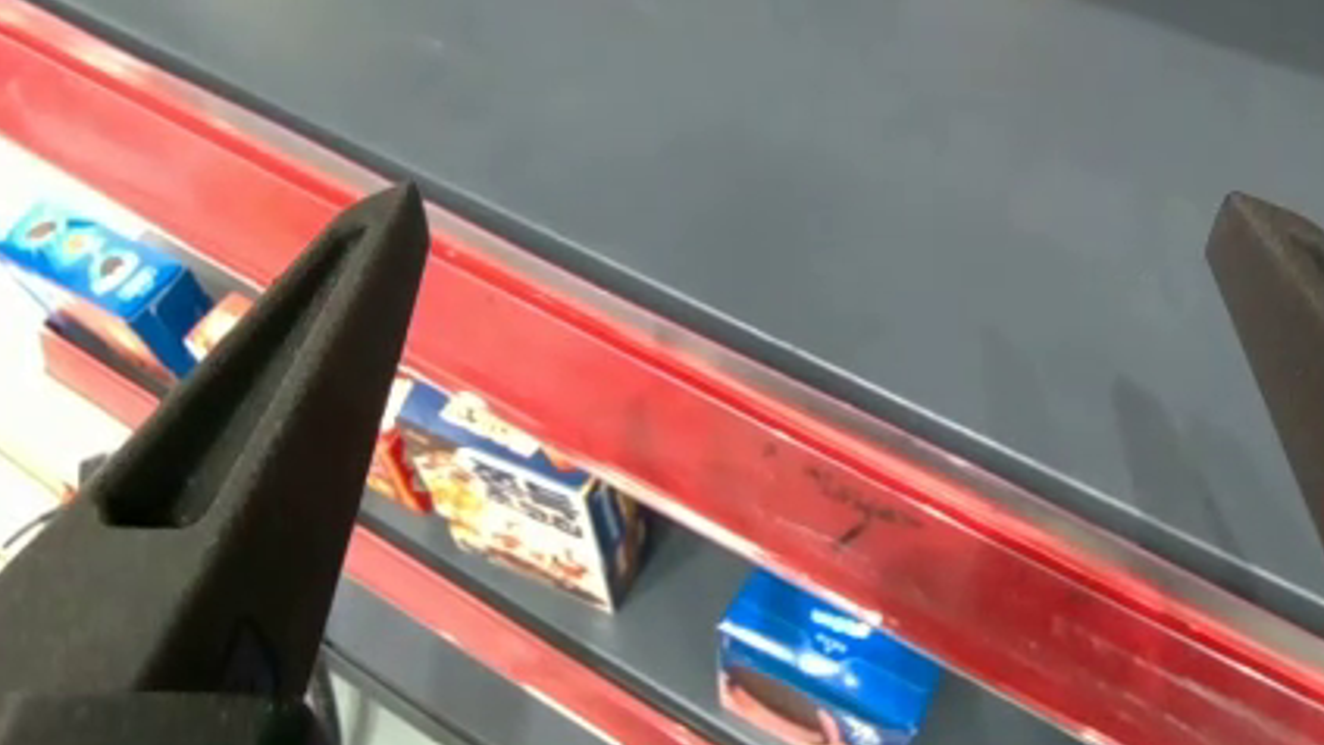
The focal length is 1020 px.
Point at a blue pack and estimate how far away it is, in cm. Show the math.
Location: (824, 677)
Edges: (724, 624), (915, 731)
Apparent size = √((915 - 724)² + (731 - 624)²) = 219 px
True size ≈ 9.0 cm
Depth = focal length × true size / apparent size = 1020 × 9.0 / 219 = 41.9 cm
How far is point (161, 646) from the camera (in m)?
0.065
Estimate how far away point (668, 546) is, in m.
0.566
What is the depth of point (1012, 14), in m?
0.256
